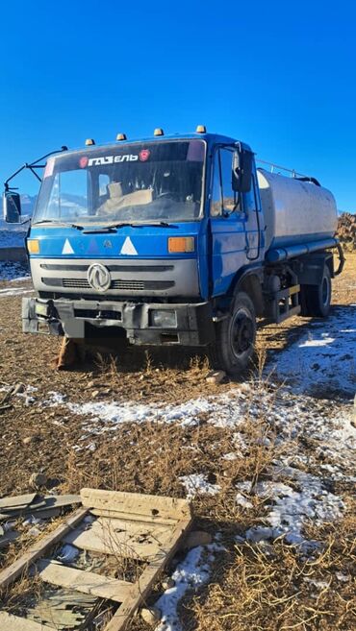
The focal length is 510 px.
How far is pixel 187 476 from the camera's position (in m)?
3.71

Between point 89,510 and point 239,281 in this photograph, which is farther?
point 239,281

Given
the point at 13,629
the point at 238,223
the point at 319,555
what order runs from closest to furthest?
the point at 13,629 < the point at 319,555 < the point at 238,223

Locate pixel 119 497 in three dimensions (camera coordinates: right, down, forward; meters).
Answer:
(-0.37, 1.15, 3.23)

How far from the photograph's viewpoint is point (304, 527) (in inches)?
121

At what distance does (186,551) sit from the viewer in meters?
2.86

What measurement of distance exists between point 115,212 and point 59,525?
338 cm

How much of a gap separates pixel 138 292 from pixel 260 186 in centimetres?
333

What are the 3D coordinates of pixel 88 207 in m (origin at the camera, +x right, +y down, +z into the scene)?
(-1.02, -1.22, 5.76)

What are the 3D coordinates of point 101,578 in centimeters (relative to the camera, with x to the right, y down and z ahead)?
(-39, 135, 260)

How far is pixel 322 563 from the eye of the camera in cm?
273

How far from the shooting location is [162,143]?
544cm

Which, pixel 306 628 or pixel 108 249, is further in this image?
pixel 108 249

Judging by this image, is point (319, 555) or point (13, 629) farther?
point (319, 555)

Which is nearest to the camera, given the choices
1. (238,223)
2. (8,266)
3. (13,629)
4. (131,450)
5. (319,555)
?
(13,629)

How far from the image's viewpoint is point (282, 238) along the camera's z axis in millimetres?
8109

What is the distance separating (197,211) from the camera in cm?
507

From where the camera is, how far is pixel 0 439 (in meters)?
4.53

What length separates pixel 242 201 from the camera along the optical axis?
6230 millimetres

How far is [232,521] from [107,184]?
3929 millimetres

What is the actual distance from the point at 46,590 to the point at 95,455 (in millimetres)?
1557

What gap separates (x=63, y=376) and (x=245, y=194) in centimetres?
319

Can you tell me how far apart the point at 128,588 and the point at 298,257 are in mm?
7833
